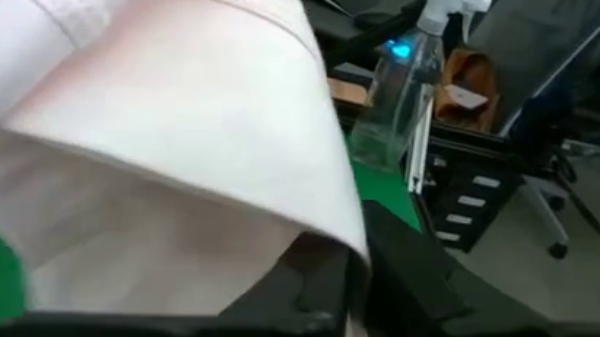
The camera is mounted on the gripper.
Quick check: how far is point (589, 180) from point (551, 291)?
1. 380.2 cm
2. 110.3 cm
3. 705.7 cm
4. 204.8 cm
Answer: 2.
Report the depth value at point (551, 291).
1. 1605.0 cm
2. 375.6 cm
3. 181.7 cm
4. 776.5 cm
Answer: 3.
Which is closest to the camera between point (105, 231) and point (559, 59)?
1. point (105, 231)
2. point (559, 59)
Answer: 1.
what is distance between point (105, 231) and point (100, 232)
Answer in centimeters.
Answer: 0.2 cm
Report the depth value at point (589, 180).
1. 502.6 cm
2. 261.6 cm
Answer: 2.
How much further from the lens than point (396, 225) is point (412, 19)?
1. 90.5 cm
2. 49.4 cm
Answer: 2.
Roughly how far is point (396, 225) from point (559, 59) in the actual scene?
1. 19.3 cm
2. 64.8 cm
3. 118.8 cm
4. 35.3 cm
Answer: 3.
